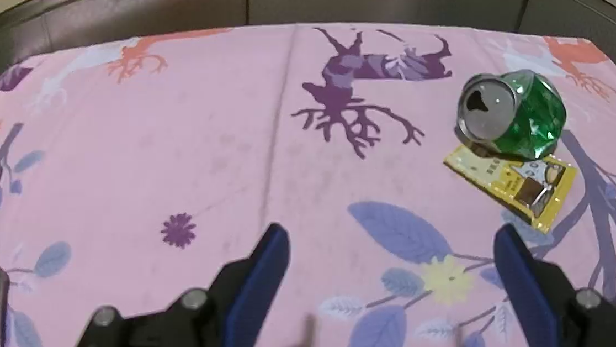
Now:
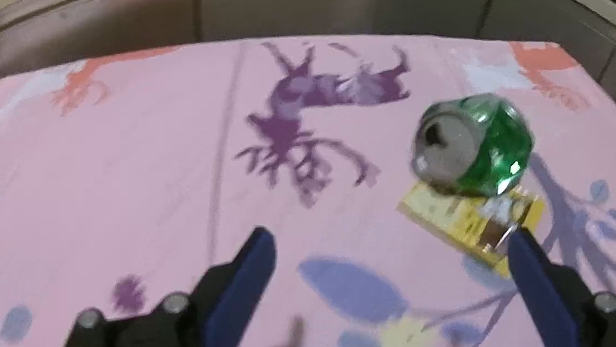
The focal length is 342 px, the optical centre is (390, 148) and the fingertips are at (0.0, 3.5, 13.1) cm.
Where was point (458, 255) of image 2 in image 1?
[498, 206]
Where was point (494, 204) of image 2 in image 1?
[530, 166]
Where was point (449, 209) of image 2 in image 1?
[489, 168]
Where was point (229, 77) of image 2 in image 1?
[283, 54]
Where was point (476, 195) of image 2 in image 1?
[514, 158]
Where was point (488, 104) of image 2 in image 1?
[525, 79]
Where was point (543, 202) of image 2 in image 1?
[575, 171]
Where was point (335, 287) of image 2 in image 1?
[382, 229]
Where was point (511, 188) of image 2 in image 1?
[546, 154]
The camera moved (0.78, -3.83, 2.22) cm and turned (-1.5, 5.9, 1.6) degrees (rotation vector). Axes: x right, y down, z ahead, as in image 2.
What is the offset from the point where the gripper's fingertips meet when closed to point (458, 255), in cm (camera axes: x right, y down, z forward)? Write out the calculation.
Same point in image 1: (498, 206)
Lens distortion: small
With the camera's turn undone = (498, 206) rotated by (1.5, -5.9, -1.6) degrees = (461, 193)
Parallax in y = 193 - 255 = -62 px
Pixels from centre = 193 - 148 = 45 px
Depth = (focal length * move down - pixels from centre * move ahead) / parallax = (342 * (-3.83) - 45 * 2.22) / (-62) = (-1309.86 - 99.9) / (-62) = -1409.76 / (-62) = 22.7 cm
Right of the camera: about 4.7 cm
Down from the camera: about 7.4 cm
From the fingertips = (right, down, depth) - fingertips = (4.7, 7.4, 22.7) - (0.0, 3.5, 13.1) = (4.7, 3.9, 9.6) cm
Between the fingers? no
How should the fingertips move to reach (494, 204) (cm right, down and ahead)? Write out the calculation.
Same point in image 1: (530, 166)
Lens distortion: small
With the camera's turn undone = (530, 166) rotated by (1.5, -5.9, -1.6) degrees = (491, 153)
Parallax in y = 153 - 204 = -51 px
Pixels from centre = 153 - 148 = 5 px
Depth = (focal length * move down - pixels from centre * move ahead) / parallax = (342 * (-3.83) - 5 * 2.22) / (-51) = (-1309.86 - 11.1) / (-51) = -1320.96 / (-51) = 25.9 cm
Right of the camera: about 8.2 cm
Down from the camera: about 4.4 cm
From the fingertips = (right, down, depth) - fingertips = (8.2, 4.4, 25.9) - (0.0, 3.5, 13.1) = (8.2, 0.9, 12.8) cm
Between the fingers? no
